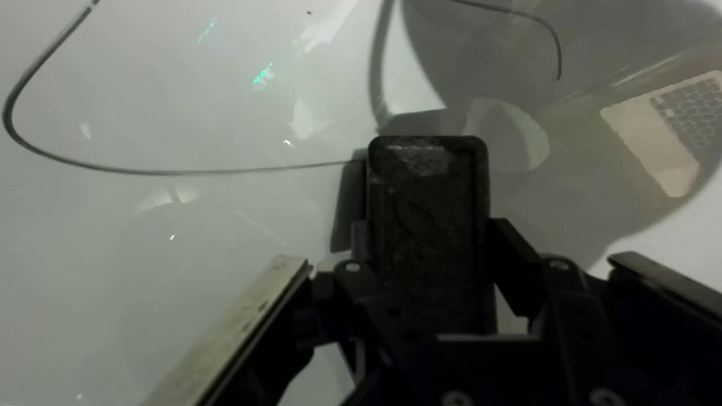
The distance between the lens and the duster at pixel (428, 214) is one hundred fifty-eight millimetres.
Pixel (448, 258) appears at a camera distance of one hundred fifty-three millimetres.
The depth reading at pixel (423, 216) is one hundred fifty-seven millimetres.
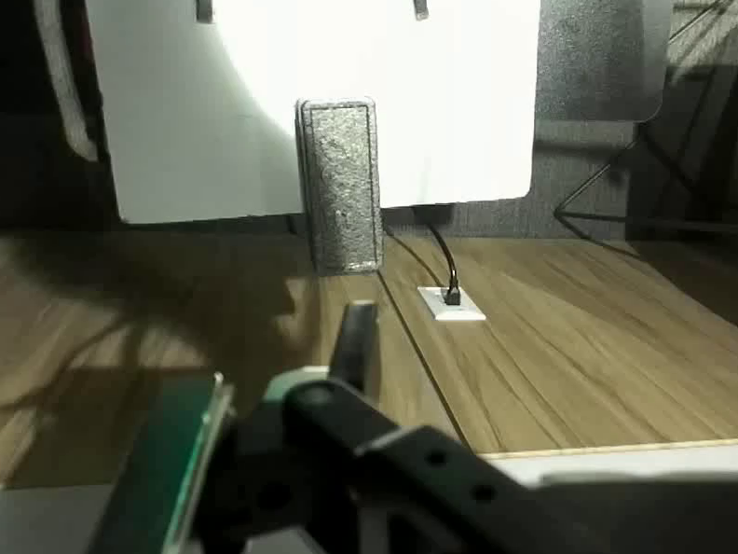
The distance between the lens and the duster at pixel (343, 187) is four hundred seventy-four millimetres.
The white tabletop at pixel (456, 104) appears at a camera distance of four hundred eighty-two millimetres.
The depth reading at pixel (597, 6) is five hundred thirty-seven millimetres.
